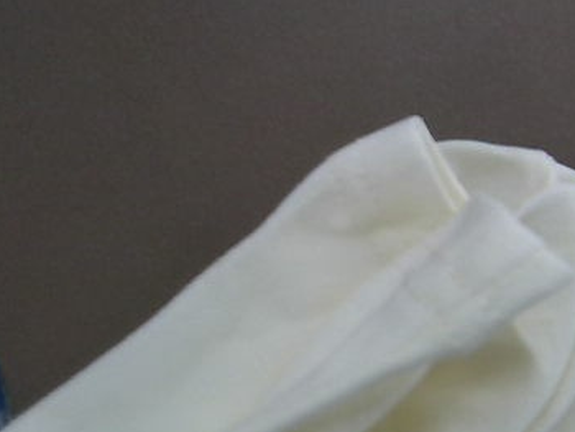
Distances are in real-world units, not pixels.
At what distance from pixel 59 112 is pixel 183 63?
0.034m

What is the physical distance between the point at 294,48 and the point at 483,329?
0.269 feet

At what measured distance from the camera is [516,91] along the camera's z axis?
180 mm

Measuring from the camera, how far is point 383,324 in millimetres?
161

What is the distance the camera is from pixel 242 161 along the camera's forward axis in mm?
187

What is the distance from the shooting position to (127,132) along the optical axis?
192mm

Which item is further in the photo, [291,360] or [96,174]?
[96,174]

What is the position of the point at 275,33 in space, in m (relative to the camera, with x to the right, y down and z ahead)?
(-0.003, -0.045, 0.189)

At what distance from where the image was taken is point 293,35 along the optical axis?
0.189m

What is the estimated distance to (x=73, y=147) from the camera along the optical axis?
0.193 metres

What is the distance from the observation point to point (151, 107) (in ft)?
0.629

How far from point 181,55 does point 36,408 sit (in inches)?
3.68

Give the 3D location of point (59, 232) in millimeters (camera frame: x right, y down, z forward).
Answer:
(-57, 4, 191)

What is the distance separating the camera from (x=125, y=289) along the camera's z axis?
0.615 ft

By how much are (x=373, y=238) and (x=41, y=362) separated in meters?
0.088

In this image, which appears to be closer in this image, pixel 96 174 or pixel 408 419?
pixel 408 419

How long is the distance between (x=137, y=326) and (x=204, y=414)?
0.029 metres

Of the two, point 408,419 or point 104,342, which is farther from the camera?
point 104,342

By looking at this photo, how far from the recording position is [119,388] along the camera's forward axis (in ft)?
0.584

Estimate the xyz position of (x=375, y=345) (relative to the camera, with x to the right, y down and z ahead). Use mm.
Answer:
(19, 27, 159)

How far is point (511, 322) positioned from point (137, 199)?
0.094m
